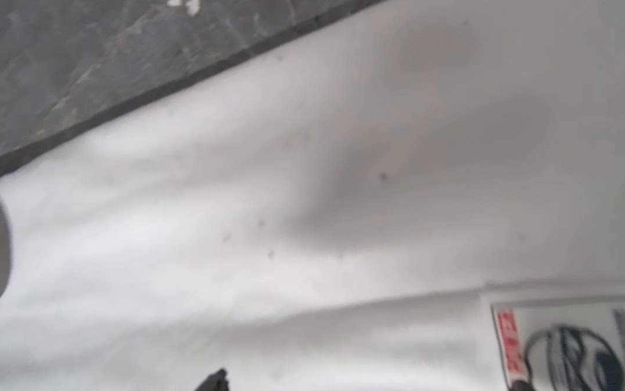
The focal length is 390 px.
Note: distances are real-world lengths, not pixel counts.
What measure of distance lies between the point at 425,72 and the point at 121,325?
14.8 cm

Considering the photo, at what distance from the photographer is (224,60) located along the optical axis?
0.131 meters

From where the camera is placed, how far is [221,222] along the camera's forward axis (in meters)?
0.143

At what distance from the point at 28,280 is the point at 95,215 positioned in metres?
0.052

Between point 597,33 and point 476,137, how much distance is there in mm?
37

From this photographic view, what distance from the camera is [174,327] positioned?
16.1cm

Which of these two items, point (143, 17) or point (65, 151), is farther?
point (65, 151)

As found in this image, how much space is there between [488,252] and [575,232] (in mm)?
23

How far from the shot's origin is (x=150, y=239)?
0.517 ft

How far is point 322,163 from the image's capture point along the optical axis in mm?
123

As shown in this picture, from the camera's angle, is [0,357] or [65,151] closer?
[65,151]

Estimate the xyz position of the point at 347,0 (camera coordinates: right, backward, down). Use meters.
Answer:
(0.010, -0.110, -0.053)

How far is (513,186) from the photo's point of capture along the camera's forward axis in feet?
0.330

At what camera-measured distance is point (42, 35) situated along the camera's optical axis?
0.162 metres

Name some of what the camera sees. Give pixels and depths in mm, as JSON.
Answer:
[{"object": "small rectangular printed label", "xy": [582, 362], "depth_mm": 102}]

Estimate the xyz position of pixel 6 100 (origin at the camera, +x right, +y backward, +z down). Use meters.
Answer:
(-0.122, -0.177, -0.037)

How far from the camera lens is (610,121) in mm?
88

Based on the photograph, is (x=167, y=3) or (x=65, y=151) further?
(x=65, y=151)
